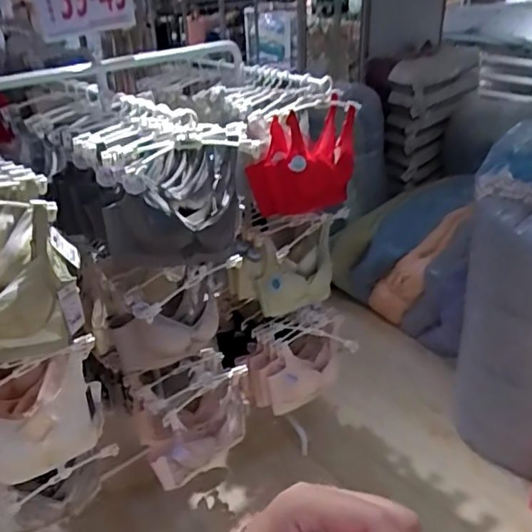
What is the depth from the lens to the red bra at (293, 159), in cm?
133.0
